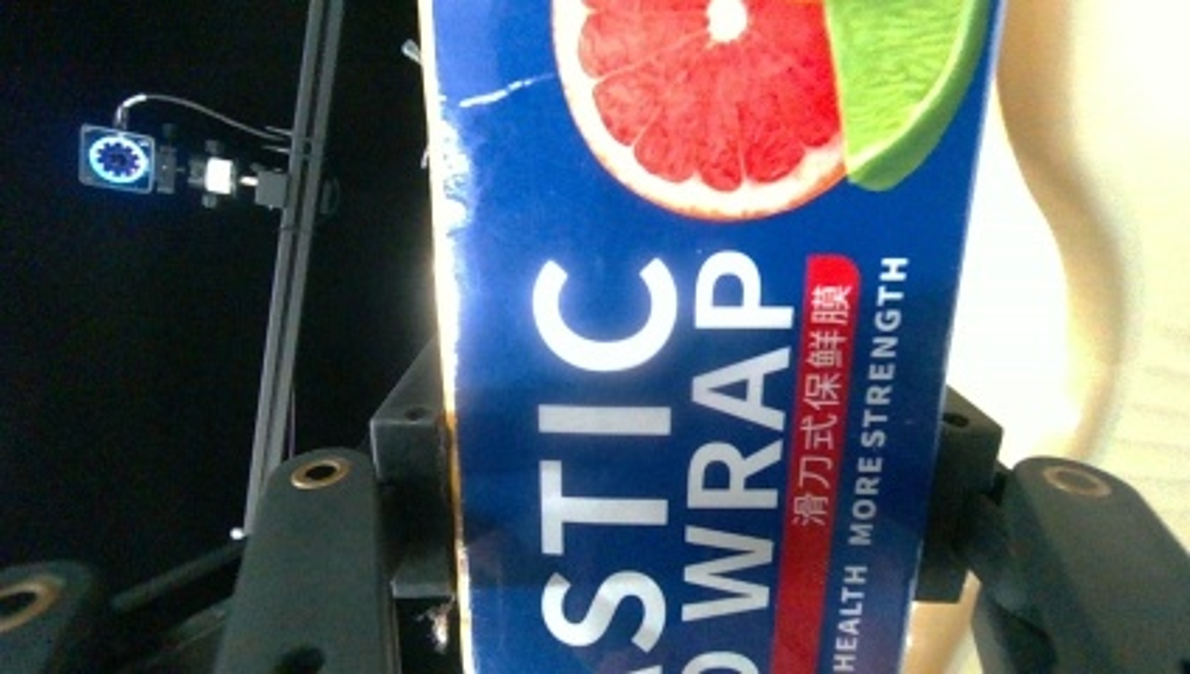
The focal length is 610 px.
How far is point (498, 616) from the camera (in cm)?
7.7
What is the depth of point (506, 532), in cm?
7.4
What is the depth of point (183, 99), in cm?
75.7
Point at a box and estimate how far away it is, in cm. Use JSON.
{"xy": [700, 231], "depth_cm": 6.4}
